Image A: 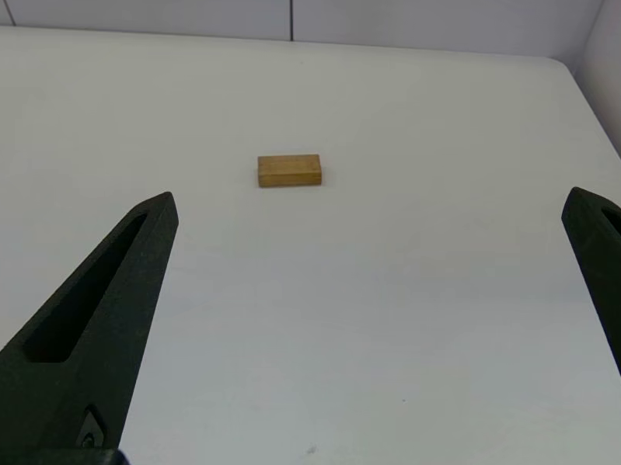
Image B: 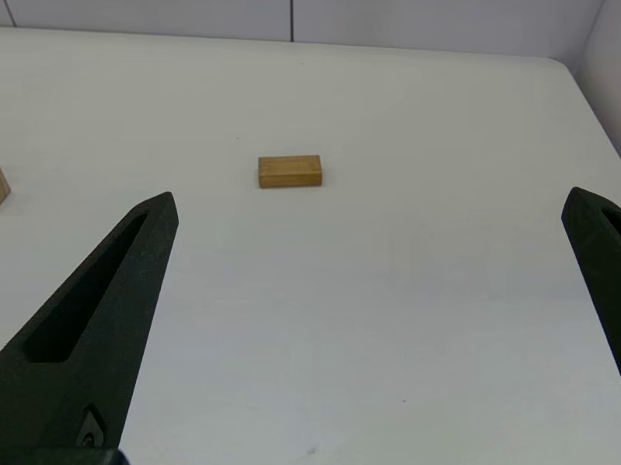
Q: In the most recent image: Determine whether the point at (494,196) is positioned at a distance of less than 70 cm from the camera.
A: yes
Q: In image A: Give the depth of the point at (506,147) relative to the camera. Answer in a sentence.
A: It's 49.7 cm away.
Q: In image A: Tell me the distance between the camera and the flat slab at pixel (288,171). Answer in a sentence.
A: It's about 45.1 cm away.
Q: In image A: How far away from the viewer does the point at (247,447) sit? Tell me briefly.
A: Roughly 28.9 cm.
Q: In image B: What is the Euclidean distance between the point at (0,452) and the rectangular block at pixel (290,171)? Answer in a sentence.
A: I'd say 39.7 cm.
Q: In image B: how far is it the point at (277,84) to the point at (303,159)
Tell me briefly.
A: Best guess: 16.8 cm.
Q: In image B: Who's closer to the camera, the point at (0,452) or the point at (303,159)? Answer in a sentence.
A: That would be the point at (0,452).
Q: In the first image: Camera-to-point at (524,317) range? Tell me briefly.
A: About 35.2 cm from the camera.
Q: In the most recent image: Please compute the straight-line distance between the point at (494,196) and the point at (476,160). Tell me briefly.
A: Somewhere around 5.5 cm.
